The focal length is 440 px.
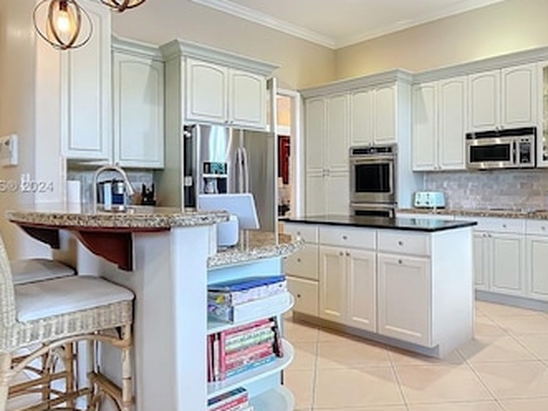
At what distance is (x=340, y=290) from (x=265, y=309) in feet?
5.32

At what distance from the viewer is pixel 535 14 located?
4062mm

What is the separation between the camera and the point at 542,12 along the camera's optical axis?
4005mm

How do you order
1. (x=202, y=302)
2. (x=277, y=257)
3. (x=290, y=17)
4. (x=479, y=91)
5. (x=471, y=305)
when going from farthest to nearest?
(x=290, y=17) > (x=479, y=91) > (x=471, y=305) > (x=277, y=257) > (x=202, y=302)

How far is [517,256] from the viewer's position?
3734mm

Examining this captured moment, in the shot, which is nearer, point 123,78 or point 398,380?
point 398,380

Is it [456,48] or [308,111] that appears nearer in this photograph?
[456,48]

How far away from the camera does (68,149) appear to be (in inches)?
133

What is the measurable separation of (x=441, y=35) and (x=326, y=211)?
2.71 metres

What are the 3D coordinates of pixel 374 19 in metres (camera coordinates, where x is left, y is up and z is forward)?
(-1.35, 2.45, 5.46)

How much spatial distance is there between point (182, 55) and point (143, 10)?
2.67 feet

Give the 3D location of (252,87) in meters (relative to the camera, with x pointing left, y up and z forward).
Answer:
(0.18, 1.32, 4.94)

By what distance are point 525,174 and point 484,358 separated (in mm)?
2383

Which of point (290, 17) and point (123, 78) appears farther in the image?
point (290, 17)

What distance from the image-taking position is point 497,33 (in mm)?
4429

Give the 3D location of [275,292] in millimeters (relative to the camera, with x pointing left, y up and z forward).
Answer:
(-32, -360, 1890)

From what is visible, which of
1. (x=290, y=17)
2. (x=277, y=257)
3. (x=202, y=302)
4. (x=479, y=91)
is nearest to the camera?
(x=202, y=302)

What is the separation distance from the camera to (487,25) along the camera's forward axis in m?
4.52

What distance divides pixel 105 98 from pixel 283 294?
2.33 m

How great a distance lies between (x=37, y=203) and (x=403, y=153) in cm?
359

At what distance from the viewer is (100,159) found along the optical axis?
367cm

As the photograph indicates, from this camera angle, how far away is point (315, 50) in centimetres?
624

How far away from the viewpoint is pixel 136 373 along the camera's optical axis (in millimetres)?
1873
